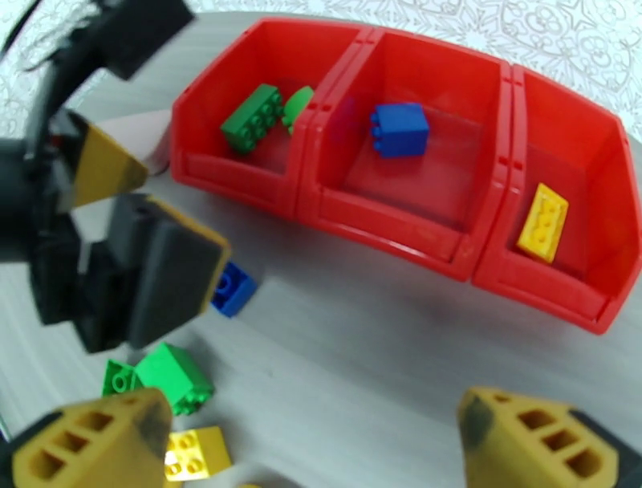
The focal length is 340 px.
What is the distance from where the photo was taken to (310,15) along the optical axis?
408 millimetres

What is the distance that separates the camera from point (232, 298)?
8.61 inches

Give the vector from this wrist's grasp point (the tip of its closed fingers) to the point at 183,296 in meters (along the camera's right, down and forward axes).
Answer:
(-0.056, -0.029, 0.036)

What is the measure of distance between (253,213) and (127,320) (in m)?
0.17

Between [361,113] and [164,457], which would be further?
[361,113]

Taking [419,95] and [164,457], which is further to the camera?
[419,95]

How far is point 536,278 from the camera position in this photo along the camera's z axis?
0.17 m

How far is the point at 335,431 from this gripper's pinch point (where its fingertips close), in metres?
0.12

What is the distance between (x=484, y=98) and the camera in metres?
0.24

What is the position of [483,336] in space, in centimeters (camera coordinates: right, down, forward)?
(11.3, 6.2, 20.2)

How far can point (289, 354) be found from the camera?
0.22m

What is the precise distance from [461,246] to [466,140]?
0.448ft

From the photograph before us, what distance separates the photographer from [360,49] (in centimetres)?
22.3

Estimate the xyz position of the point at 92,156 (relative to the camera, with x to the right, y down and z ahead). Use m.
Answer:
(-0.141, -0.056, 0.167)

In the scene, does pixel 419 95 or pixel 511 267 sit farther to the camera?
pixel 419 95

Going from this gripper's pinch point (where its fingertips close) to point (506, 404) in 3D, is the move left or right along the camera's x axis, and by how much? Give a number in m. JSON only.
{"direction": "right", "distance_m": 0.050}

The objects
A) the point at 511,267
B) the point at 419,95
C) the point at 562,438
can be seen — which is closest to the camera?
the point at 562,438

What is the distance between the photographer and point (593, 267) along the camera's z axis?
0.19 metres

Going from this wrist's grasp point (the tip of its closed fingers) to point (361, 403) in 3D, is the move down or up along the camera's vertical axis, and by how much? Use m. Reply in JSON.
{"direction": "down", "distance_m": 0.052}

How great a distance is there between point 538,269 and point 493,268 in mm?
31

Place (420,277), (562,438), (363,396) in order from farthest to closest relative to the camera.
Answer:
(420,277)
(363,396)
(562,438)

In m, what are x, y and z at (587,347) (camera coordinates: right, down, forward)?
(0.209, 0.079, 0.181)

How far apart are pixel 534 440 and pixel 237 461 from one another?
198 millimetres

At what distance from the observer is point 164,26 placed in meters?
0.10

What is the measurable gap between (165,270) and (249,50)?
25.0 centimetres

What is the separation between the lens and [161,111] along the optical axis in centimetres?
30.2

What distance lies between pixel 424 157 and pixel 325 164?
0.10 metres
